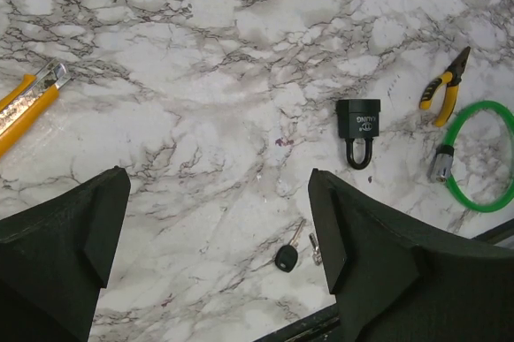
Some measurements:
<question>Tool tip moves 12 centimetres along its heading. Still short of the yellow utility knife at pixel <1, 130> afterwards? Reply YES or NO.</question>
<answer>NO</answer>
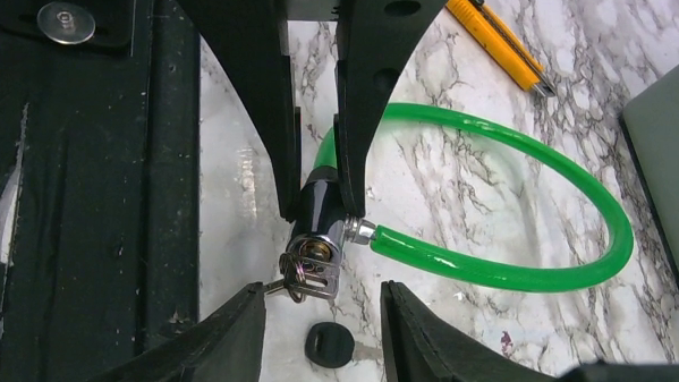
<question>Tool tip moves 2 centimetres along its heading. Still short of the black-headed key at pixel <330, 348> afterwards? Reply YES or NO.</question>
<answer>YES</answer>
